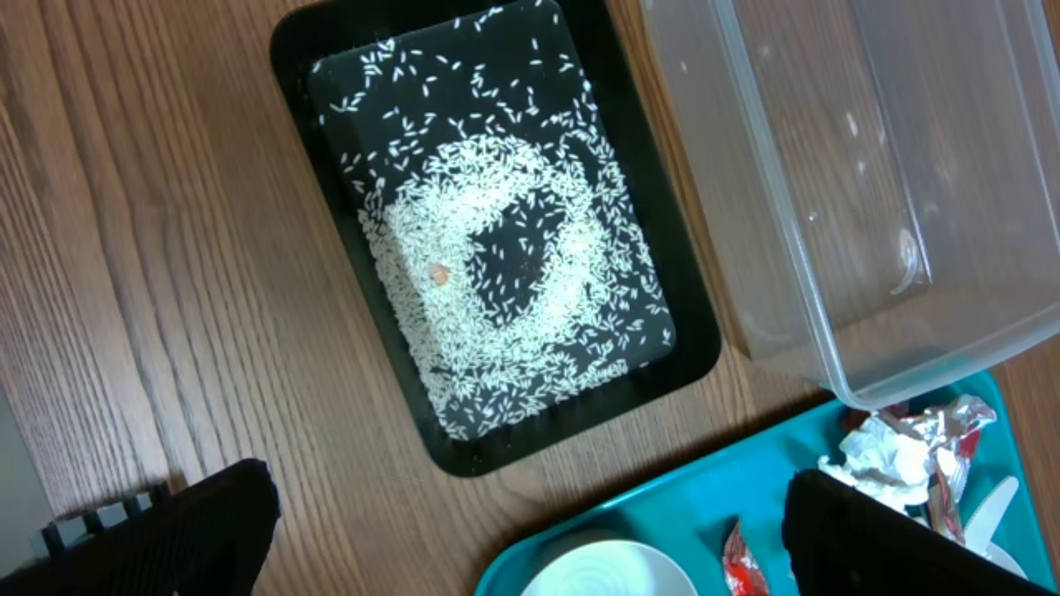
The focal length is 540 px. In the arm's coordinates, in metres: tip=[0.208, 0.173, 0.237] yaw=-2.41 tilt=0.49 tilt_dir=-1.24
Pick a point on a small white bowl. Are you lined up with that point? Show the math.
Small white bowl: pixel (613, 568)
Where the gripper would land: (448, 351)
Error right in the image: about 0.110 m
Error up in the image: about -0.144 m
Image right, in the arm's axes = (cos(yaw), sin(yaw)) = (cos(-2.41), sin(-2.41)) = (-0.744, -0.668)
Image up, in the arm's axes = (-sin(yaw), cos(yaw)) = (0.668, -0.744)
Move = error right * image right + error up * image up = 0.110 * (-0.744, -0.668) + (-0.144) * (0.668, -0.744) = (-0.178, 0.034) m
Goal = tip + move = (0.208, 0.173) + (-0.178, 0.034) = (0.030, 0.207) m
Length of the move = sqrt((-0.178)^2 + 0.034^2) = 0.181 m
Lined up (within 0.02 m)? 0.181 >= 0.02, so no
